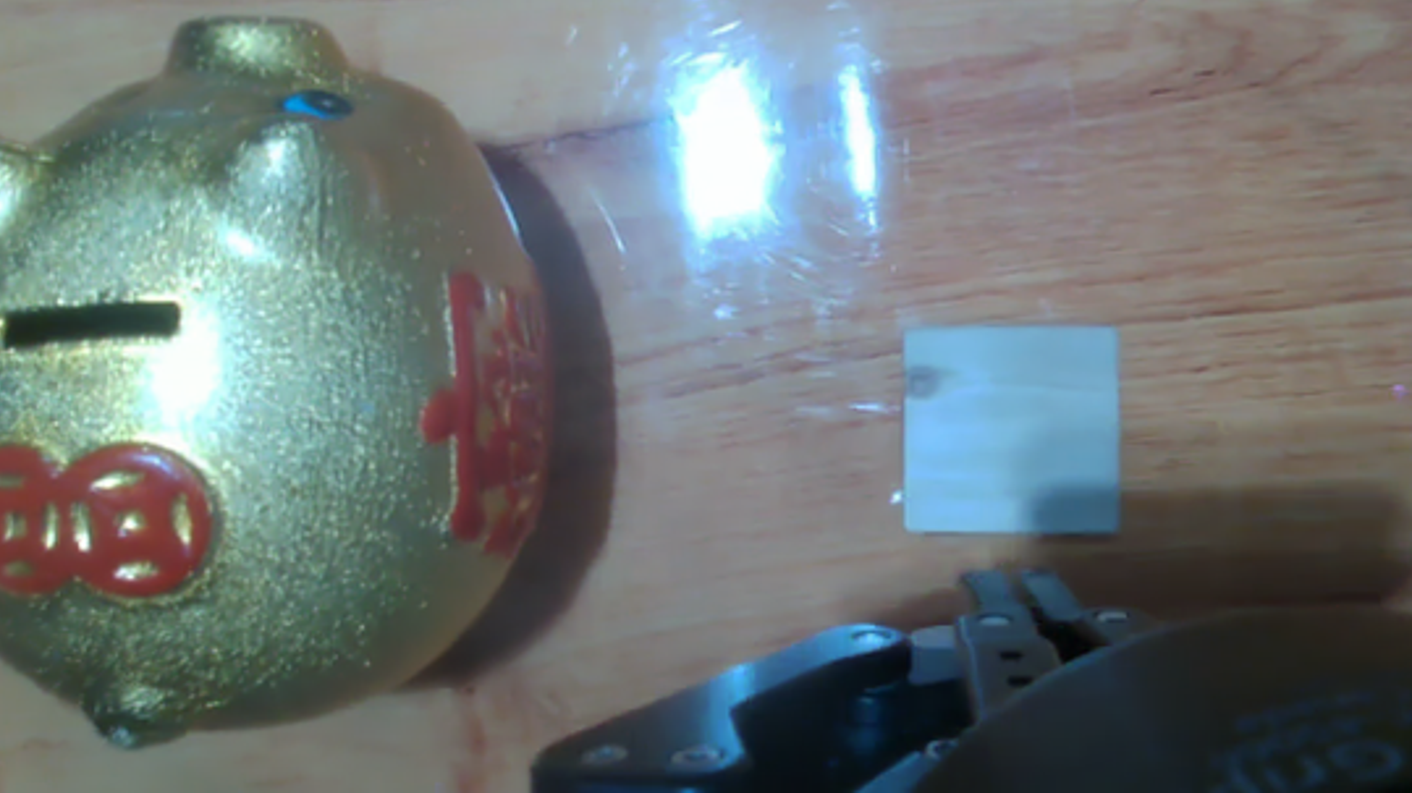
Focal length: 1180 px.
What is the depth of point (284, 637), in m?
0.234
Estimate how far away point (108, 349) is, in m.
0.221
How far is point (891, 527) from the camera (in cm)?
32.9
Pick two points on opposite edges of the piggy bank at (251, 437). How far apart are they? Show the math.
Real size ≈ 15.4 cm
Opposite edges: (251, 19), (251, 723)
Size in pixels = 723 − 19 = 704 px
